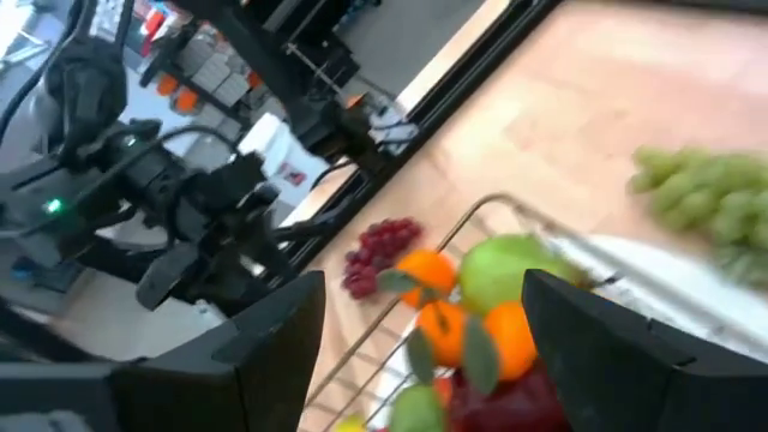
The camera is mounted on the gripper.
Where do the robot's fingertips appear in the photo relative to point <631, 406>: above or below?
above
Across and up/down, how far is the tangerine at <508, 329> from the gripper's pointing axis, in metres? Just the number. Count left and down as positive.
[-0.058, 0.079]
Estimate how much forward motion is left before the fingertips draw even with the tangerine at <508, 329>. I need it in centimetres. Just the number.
8.6
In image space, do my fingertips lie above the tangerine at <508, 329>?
yes
